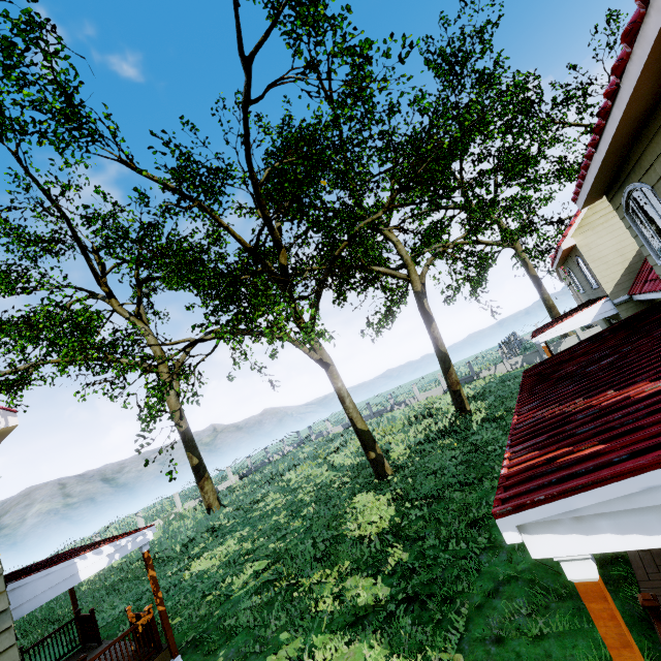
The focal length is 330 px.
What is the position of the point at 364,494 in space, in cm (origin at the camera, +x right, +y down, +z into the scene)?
(146, 714, 1441)

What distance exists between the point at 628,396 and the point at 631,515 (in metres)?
1.30

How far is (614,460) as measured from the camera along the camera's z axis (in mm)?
1968

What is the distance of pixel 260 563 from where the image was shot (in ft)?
39.1

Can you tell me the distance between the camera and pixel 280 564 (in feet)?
36.4

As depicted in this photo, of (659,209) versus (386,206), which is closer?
(659,209)

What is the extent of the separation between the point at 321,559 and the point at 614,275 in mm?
15158

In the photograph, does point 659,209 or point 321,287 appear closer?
point 659,209

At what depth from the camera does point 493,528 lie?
311 inches

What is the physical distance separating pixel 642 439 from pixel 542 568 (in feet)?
18.9

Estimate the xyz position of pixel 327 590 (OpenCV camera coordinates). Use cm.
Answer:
(-7, 656, 835)

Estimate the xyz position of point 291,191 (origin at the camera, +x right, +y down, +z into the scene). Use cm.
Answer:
(-165, -592, 1408)

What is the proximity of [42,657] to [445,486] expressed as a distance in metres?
16.0

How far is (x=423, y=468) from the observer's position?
14102 millimetres

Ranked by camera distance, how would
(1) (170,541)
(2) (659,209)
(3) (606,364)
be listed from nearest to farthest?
(3) (606,364) → (2) (659,209) → (1) (170,541)

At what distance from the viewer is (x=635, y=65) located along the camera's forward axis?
350 cm

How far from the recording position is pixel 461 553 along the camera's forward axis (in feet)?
24.6

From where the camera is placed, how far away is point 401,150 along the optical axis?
2192 centimetres

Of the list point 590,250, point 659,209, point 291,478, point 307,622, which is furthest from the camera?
point 291,478

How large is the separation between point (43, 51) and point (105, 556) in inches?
562

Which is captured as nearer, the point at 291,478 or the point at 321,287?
the point at 321,287

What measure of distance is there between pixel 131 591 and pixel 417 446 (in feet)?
50.2

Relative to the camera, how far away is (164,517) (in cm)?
2925
